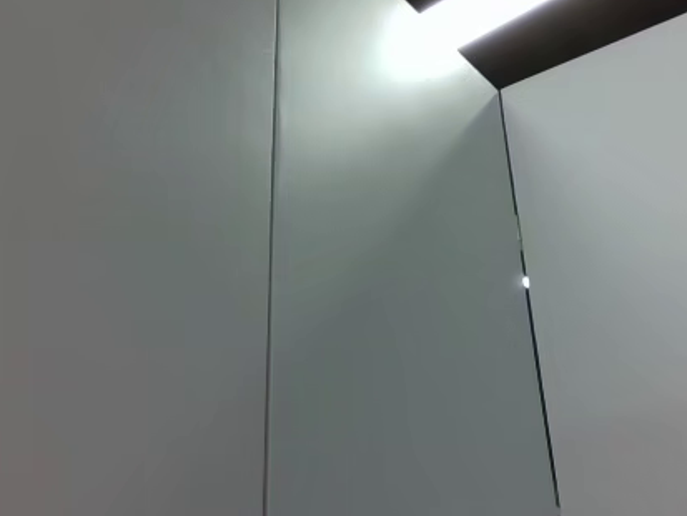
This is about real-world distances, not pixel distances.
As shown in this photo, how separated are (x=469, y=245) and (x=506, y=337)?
0.097 meters

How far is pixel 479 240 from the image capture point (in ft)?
3.446

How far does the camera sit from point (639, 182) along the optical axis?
106.6 centimetres

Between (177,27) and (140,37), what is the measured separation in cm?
4.8

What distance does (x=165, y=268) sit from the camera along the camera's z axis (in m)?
0.610

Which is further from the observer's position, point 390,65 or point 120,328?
point 390,65

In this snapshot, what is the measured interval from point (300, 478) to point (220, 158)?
0.221m

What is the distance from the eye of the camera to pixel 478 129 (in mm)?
1161

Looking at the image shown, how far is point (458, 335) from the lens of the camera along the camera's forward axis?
3.047 feet

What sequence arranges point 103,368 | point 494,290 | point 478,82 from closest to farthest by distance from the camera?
point 103,368
point 494,290
point 478,82

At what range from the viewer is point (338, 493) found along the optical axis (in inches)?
27.13

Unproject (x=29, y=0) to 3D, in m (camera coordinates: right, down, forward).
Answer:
(-0.184, -0.151, 0.582)

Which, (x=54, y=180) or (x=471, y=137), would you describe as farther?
(x=471, y=137)

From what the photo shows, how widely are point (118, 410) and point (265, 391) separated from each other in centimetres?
13.5

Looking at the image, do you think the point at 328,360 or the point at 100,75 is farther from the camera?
the point at 328,360

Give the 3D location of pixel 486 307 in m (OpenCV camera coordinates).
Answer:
(0.139, 0.048, 1.006)

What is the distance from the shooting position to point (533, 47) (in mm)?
2948

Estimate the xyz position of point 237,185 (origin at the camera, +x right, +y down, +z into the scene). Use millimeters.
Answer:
(-74, -51, 704)

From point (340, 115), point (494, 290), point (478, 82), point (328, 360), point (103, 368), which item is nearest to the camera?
point (103, 368)

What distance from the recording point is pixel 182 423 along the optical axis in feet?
1.900

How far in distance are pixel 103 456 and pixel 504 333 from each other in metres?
0.578

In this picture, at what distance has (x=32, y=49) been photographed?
1.877 feet

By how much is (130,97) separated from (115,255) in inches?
4.60
